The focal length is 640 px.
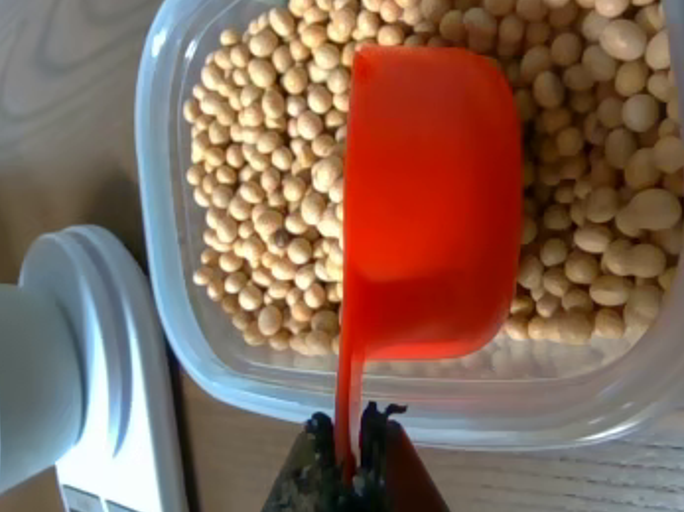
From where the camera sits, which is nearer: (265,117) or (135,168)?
(265,117)

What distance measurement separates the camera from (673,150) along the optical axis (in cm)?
10.9

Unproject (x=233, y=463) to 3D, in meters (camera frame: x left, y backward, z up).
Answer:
(0.052, -0.309, -0.100)

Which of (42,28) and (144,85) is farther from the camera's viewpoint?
(42,28)

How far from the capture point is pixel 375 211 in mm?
104

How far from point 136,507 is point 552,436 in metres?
0.297

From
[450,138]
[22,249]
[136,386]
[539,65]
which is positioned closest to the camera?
[450,138]

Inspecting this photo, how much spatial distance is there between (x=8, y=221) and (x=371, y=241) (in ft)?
1.749

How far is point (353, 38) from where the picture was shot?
15.5cm

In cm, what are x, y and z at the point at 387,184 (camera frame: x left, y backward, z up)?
(-0.7, -10.4, 1.2)

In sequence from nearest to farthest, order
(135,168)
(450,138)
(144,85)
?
(450,138) < (144,85) < (135,168)

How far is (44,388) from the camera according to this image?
31.7 cm

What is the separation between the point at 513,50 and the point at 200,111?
96mm

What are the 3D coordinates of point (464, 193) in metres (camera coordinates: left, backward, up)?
(-0.020, -0.106, 0.010)

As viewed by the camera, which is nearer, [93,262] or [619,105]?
[619,105]

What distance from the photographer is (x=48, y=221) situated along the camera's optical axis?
473 millimetres

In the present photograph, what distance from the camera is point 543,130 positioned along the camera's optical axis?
0.131 m

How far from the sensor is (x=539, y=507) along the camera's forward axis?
188 mm

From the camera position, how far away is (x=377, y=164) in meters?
0.105

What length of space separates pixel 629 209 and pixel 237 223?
107 mm

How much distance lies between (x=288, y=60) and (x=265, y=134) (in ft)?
0.069

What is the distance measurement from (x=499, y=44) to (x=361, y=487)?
0.311ft

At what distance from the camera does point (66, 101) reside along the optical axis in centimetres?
42.8
